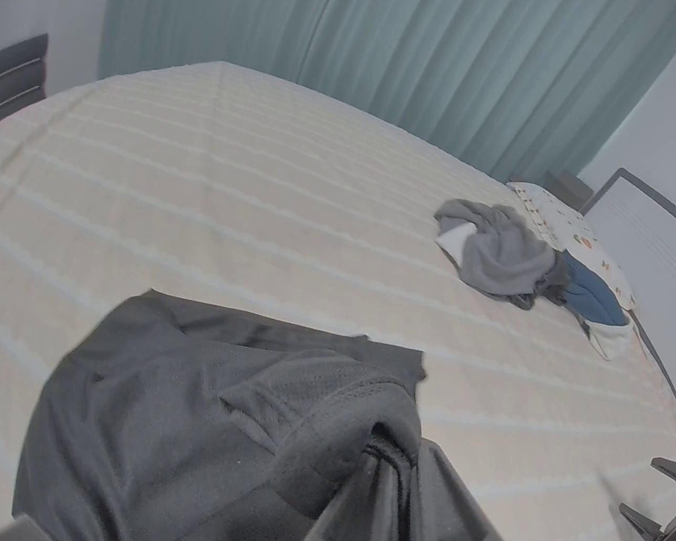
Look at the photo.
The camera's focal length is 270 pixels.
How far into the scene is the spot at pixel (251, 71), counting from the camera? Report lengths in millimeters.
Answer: 1057 mm
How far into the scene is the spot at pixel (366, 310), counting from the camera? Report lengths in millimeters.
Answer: 304 mm
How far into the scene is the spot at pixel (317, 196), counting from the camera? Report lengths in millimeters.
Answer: 447 mm
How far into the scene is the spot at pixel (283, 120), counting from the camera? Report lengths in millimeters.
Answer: 670 mm
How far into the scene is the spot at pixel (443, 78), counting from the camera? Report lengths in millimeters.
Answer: 1161 mm
